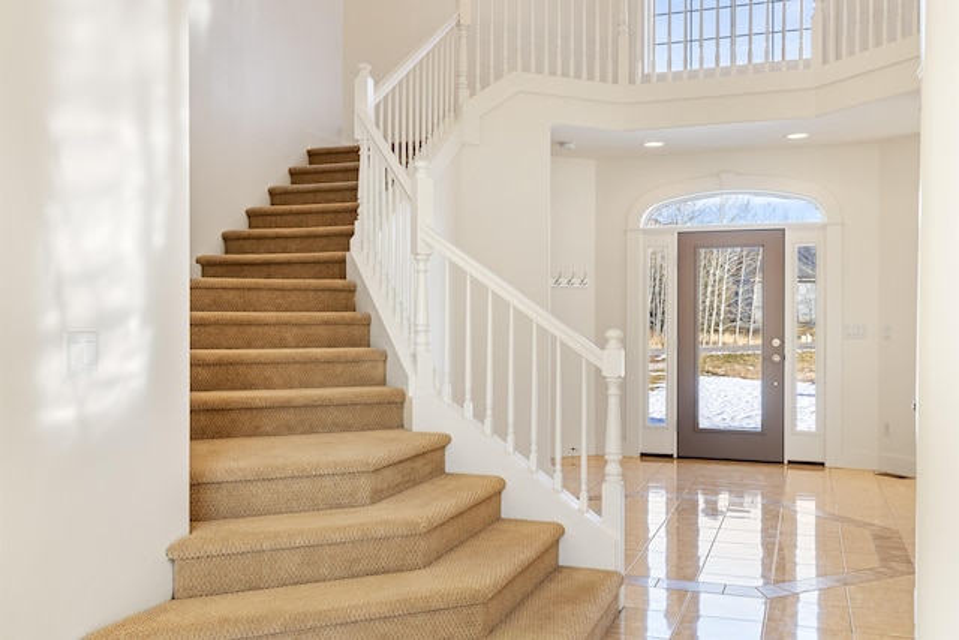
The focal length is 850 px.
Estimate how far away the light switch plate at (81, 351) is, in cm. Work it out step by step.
Edges: (81, 331), (81, 375)
Real size ≈ 12.2 cm
Size in pixels = 375 - 331 = 44 px
Depth = focal length · real size / size in pixels = 850 · 12.2 / 44 = 235.7 cm
